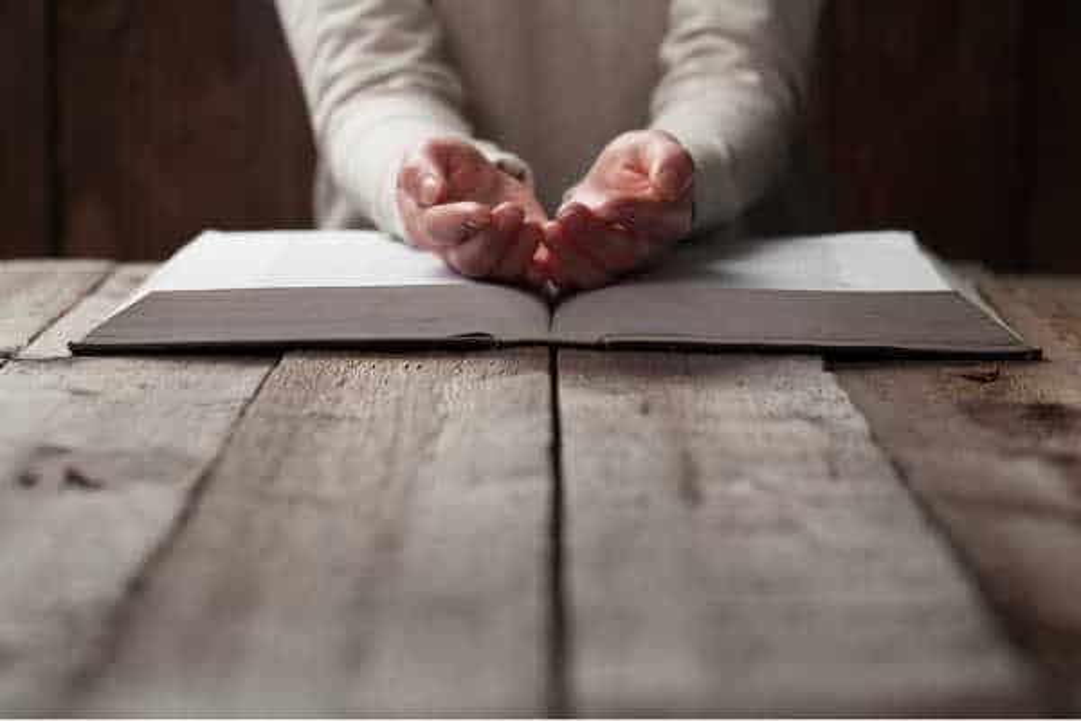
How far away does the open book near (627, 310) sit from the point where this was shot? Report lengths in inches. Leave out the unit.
40.4
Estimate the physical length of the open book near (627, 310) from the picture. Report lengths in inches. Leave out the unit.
16.7
